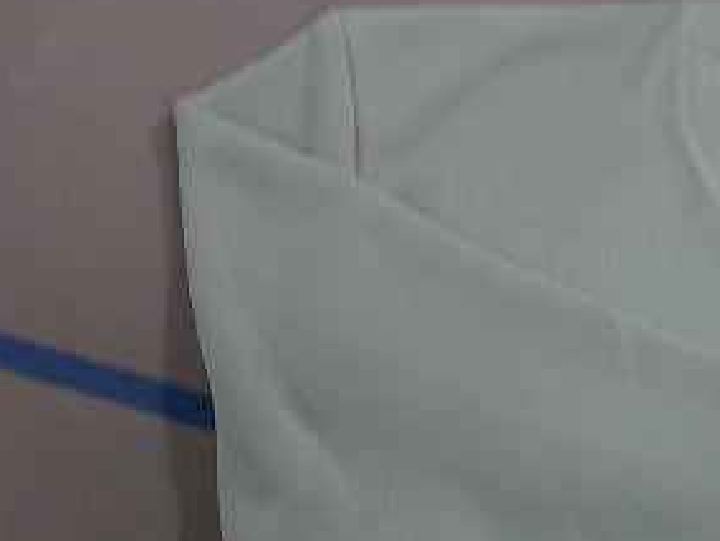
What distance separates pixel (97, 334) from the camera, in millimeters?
345mm.
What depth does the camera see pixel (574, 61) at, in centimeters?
42.6cm.
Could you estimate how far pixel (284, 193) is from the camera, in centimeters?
37.6cm.
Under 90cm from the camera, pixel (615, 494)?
Yes.
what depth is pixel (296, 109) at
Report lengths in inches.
15.3in.
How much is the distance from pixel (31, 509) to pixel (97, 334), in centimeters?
5.1cm.
